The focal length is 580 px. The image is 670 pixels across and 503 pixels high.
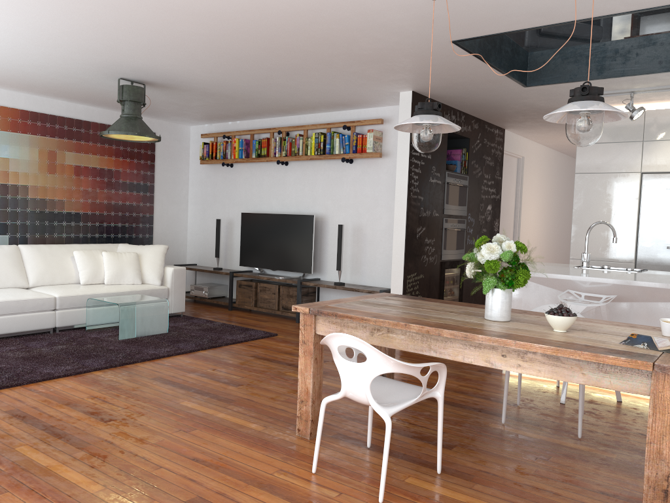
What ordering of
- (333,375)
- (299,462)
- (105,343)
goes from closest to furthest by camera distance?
(299,462) → (333,375) → (105,343)

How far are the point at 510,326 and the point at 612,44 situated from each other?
3.26 meters

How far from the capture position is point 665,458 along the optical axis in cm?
216

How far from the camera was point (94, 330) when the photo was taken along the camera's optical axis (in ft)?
19.0

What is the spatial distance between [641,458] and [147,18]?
158 inches

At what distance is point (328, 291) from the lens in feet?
23.0

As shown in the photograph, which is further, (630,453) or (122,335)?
(122,335)

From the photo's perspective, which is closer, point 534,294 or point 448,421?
point 448,421

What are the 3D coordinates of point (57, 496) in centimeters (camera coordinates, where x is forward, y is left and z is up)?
(244, 117, -103)

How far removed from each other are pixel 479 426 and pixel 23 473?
2466 mm

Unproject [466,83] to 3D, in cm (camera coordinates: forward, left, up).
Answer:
(528, -120, 153)

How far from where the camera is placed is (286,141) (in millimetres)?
7123

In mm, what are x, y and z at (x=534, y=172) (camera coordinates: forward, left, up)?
(8662, -2974, 1177)

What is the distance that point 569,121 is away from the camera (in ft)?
8.90

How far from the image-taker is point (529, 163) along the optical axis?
27.8ft

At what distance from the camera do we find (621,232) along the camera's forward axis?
5.94m

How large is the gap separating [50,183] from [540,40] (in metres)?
5.56

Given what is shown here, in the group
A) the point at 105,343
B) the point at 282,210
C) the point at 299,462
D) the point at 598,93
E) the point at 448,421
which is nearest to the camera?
the point at 598,93

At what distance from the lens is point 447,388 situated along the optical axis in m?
4.32

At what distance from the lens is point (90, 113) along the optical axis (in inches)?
285

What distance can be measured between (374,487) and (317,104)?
474 cm

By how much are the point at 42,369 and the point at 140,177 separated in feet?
13.2

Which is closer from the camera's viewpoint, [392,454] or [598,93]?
[598,93]
